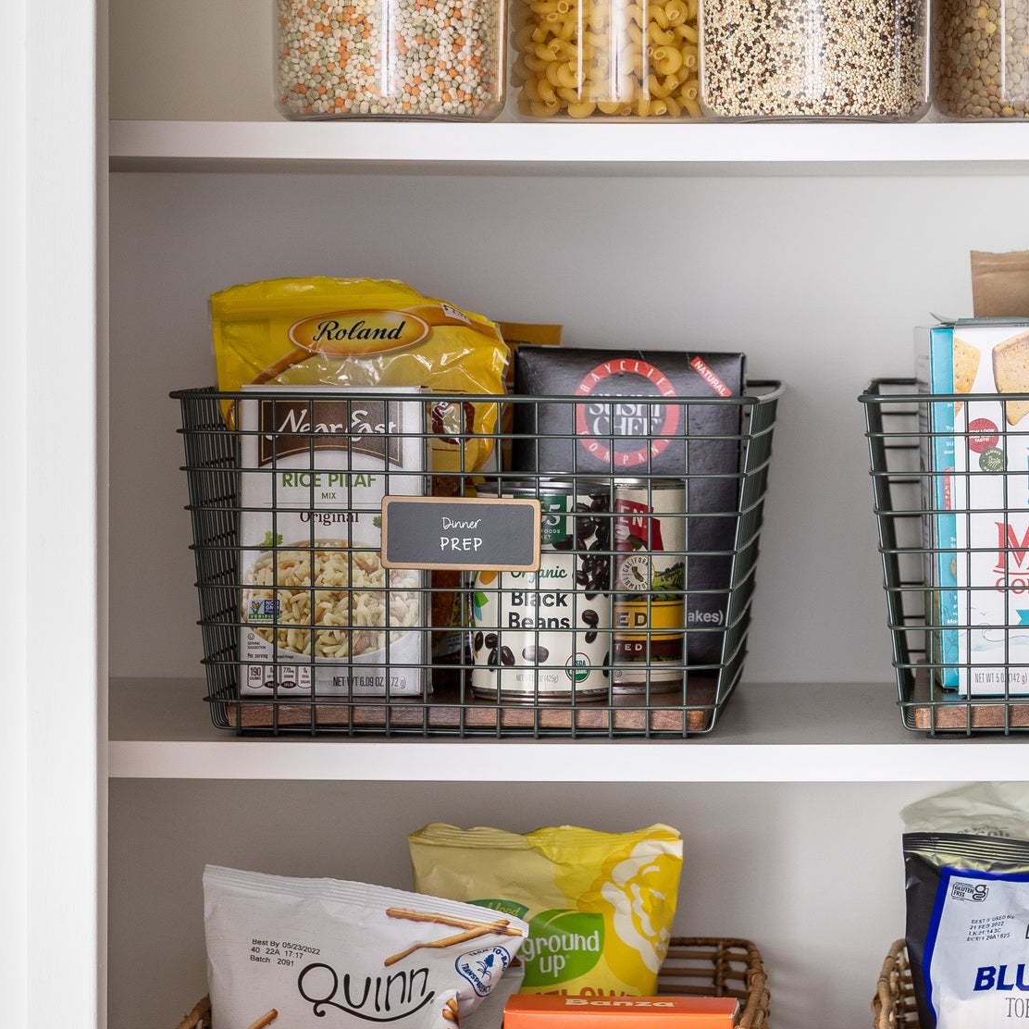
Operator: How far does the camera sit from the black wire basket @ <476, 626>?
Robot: 1.56 m, roughly.
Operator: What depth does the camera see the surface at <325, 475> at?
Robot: Maybe 1.56 m.
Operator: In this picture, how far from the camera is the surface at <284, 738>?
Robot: I'd estimate 1.58 m.
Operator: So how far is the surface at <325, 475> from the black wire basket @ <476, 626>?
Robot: Roughly 0.11 m.
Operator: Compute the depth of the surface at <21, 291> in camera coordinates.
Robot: 1.45 m or so.
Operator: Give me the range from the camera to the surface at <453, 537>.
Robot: 1.54 m or so.
